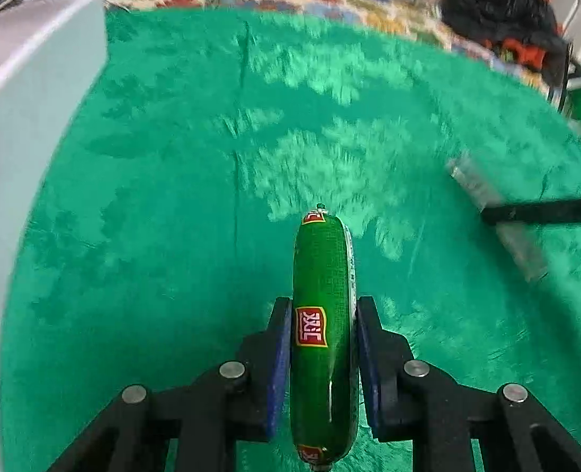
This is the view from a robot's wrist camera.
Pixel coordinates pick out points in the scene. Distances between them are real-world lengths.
est. distance pixel column 162, row 283 to pixel column 482, row 86: 57.9 cm
d(pixel column 495, row 261, pixel column 285, row 124): 22.4 cm
which nearer pixel column 571, row 26 vs pixel column 477, row 198: pixel column 477, row 198
